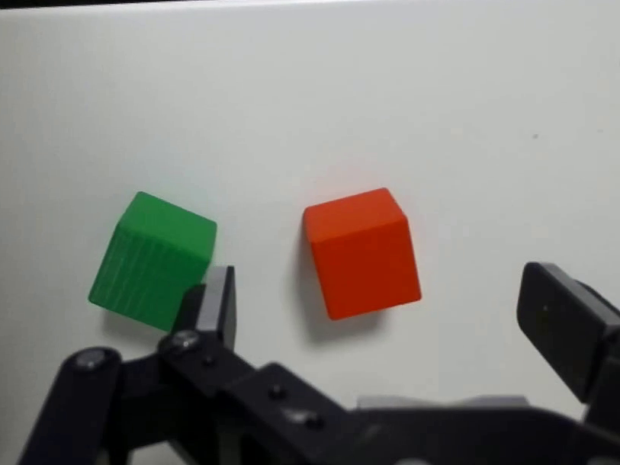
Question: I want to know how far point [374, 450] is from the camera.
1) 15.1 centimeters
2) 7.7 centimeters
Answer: 2) 7.7 centimeters

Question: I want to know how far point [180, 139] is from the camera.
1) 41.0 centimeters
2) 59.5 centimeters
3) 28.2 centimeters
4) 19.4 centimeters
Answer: 3) 28.2 centimeters

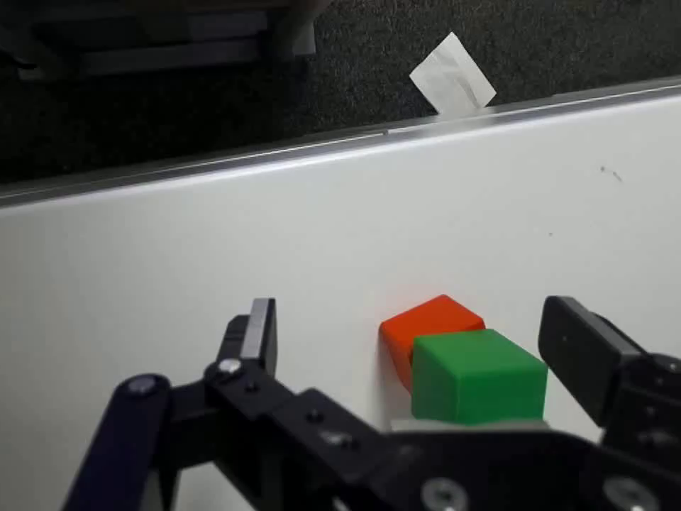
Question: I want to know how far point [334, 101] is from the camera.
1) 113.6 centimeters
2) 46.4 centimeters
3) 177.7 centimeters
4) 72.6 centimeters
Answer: 1) 113.6 centimeters

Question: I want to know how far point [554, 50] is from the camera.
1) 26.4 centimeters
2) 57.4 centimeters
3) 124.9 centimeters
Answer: 3) 124.9 centimeters

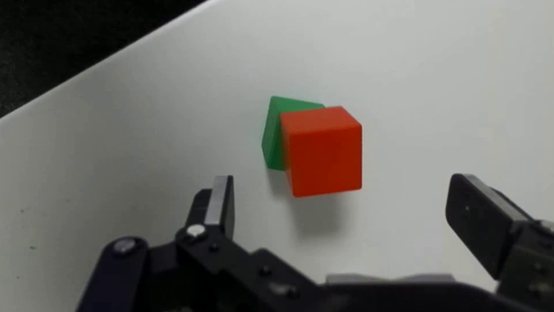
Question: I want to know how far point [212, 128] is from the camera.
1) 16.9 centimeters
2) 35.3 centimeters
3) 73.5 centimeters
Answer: 2) 35.3 centimeters

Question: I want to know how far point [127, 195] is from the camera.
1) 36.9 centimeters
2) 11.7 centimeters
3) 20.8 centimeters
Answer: 1) 36.9 centimeters

